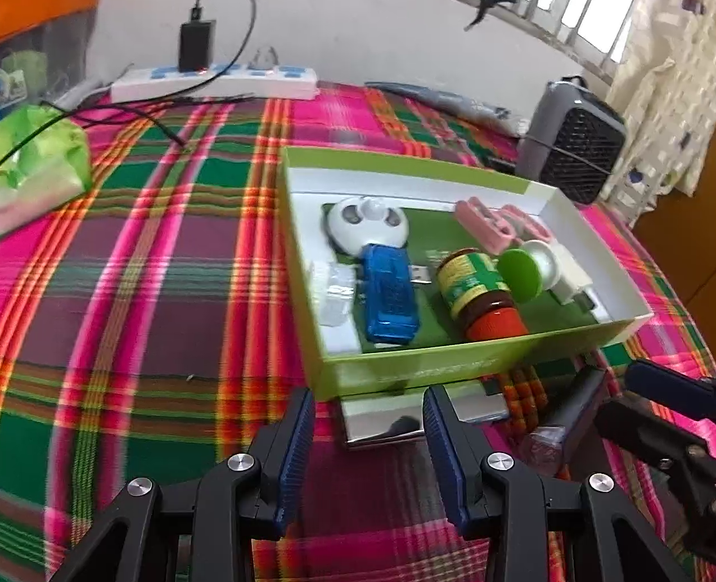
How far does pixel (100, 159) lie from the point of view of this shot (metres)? 0.21 metres
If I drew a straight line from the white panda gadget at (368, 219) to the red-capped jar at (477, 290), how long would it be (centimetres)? 7 centimetres
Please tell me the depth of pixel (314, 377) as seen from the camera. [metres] 0.12 metres
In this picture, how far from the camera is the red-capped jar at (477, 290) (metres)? 0.15 metres
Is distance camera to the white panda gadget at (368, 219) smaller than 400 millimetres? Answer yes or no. yes
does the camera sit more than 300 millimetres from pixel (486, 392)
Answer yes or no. no
